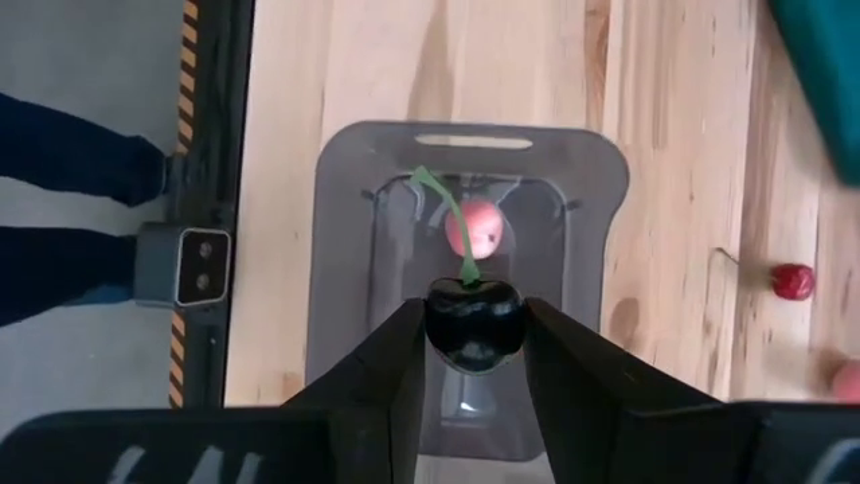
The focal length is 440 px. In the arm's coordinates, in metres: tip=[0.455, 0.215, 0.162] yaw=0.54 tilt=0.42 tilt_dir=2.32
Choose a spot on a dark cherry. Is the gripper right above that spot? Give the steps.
Dark cherry: at (476, 311)
Going straight down, the gripper lands at: (480, 316)
Offset right in the image ≈ -0.001 m
Offset up in the image ≈ 0.002 m
Image right, in the arm's axes = (cos(yaw), sin(yaw)) = (cos(0.54), sin(0.54)) = (0.858, 0.514)
Image up, in the arm's axes = (-sin(yaw), cos(yaw)) = (-0.514, 0.858)
Move = offset right * image right + offset up * image up = -0.001 * (0.858, 0.514) + 0.002 * (-0.514, 0.858) = (-0.002, 0.001) m
Goal = tip + move = (0.455, 0.215) + (-0.002, 0.001) = (0.453, 0.216) m
Distance to move = sqrt((-0.002)^2 + 0.001^2) = 0.002 m
Lined up (within 0.02 m)? 0.002 < 0.02, so yes
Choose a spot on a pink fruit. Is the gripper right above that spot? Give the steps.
Pink fruit: at (485, 221)
Going straight down, the gripper lands at: (480, 316)
Offset right in the image ≈ 0.003 m
Offset up in the image ≈ 0.037 m
Image right, in the arm's axes = (cos(yaw), sin(yaw)) = (cos(0.54), sin(0.54)) = (0.858, 0.514)
Image up, in the arm's axes = (-sin(yaw), cos(yaw)) = (-0.514, 0.858)
Move = offset right * image right + offset up * image up = 0.003 * (0.858, 0.514) + 0.037 * (-0.514, 0.858) = (-0.016, 0.033) m
Goal = tip + move = (0.455, 0.215) + (-0.016, 0.033) = (0.439, 0.248) m
Distance to move = sqrt((-0.016)^2 + 0.033^2) = 0.037 m
Lined up (within 0.02 m)? 0.037 >= 0.02, so no
